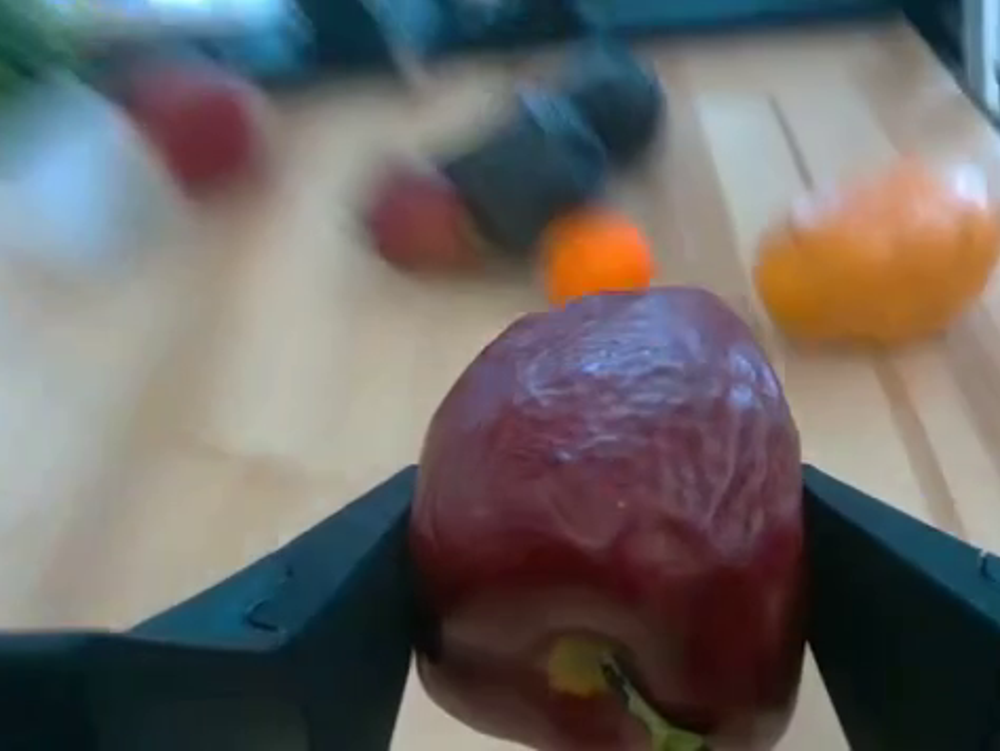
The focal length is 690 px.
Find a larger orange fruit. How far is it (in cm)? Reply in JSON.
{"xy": [878, 258], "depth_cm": 22.2}
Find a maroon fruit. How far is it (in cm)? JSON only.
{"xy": [606, 507], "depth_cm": 8.8}
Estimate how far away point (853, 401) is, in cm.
24.2
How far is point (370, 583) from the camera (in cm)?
7.5
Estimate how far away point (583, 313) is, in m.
0.114
